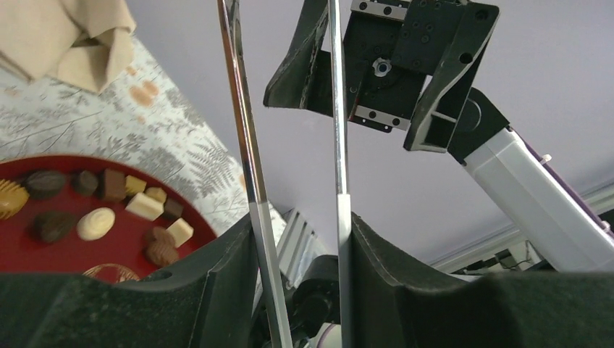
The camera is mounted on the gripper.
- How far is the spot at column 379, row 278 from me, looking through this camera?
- 8 centimetres
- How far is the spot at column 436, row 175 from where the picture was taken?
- 66 centimetres
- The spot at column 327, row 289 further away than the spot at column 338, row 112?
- yes
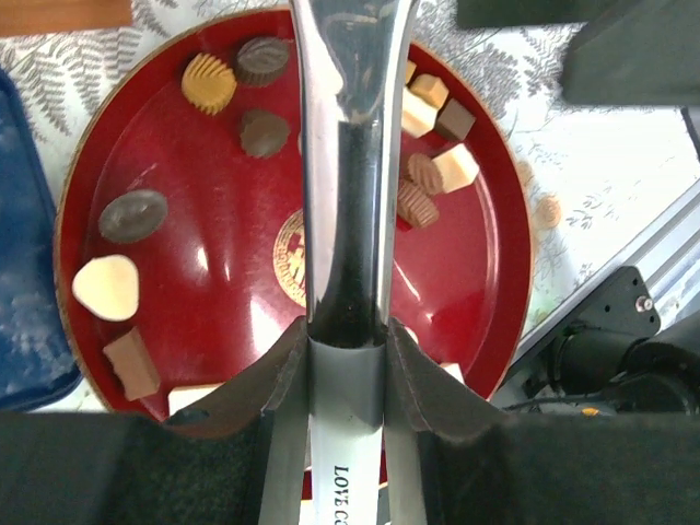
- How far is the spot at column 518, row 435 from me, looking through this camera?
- 3 centimetres
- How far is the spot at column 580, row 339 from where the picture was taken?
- 36 centimetres
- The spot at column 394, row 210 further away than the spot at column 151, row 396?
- no
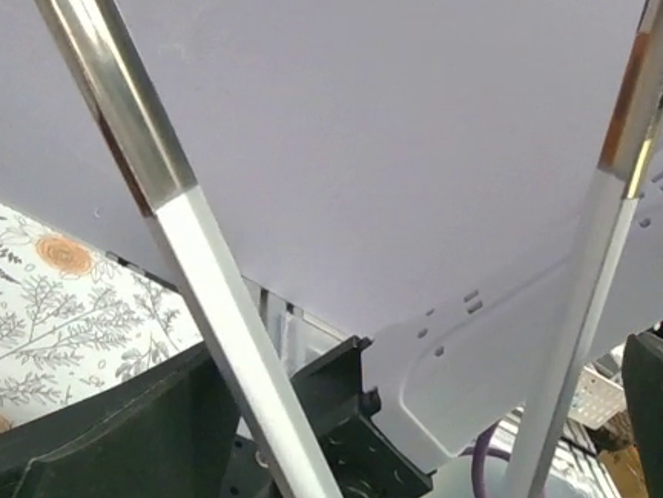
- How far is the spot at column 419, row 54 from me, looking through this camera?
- 57 centimetres
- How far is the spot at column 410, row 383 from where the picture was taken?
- 30 centimetres
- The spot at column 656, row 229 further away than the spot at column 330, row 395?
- no
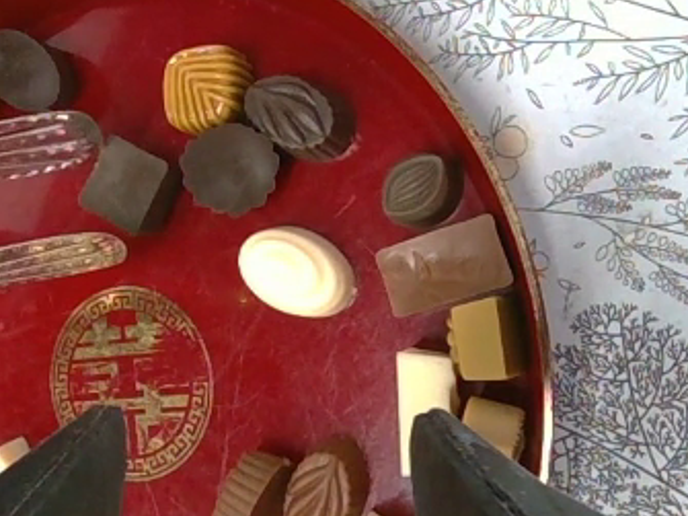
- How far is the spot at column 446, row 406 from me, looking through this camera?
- 25 centimetres
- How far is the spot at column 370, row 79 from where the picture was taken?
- 28 centimetres
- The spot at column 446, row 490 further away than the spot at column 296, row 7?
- no
